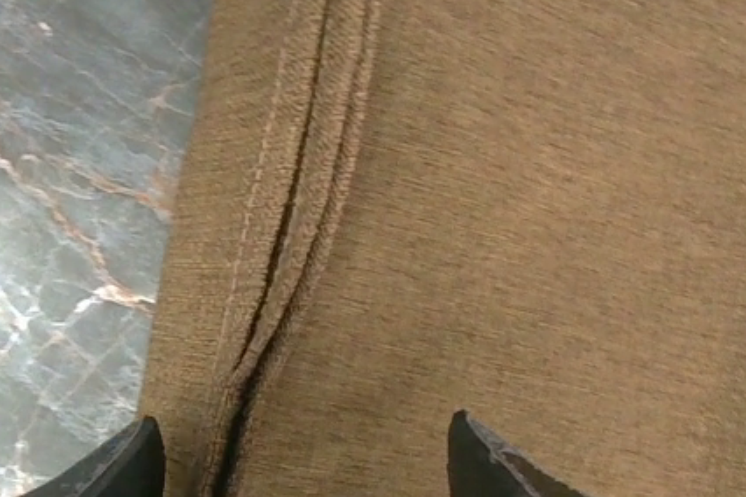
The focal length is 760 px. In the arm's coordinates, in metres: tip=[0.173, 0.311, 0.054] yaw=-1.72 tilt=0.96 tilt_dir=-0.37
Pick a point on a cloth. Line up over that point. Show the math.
Cloth: at (499, 182)
Going straight down, the gripper lands at: (260, 425)
Gap right in the image ≈ 0.065 m
Gap up in the image ≈ 0.064 m
Image right, in the arm's axes = (cos(yaw), sin(yaw)) = (cos(-1.72), sin(-1.72)) = (-0.149, -0.989)
Image up, in the arm's axes = (-sin(yaw), cos(yaw)) = (0.989, -0.149)
Move = gap right × image right + gap up × image up = 0.065 × (-0.149, -0.989) + 0.064 × (0.989, -0.149) = (0.054, -0.074) m
New position = tip + move = (0.173, 0.311) + (0.054, -0.074) = (0.227, 0.237) m
Distance to move = √(0.054² + (-0.074)²) = 0.092 m
Lined up before the move (within 0.02 m)? 0.092 ≥ 0.02, so no
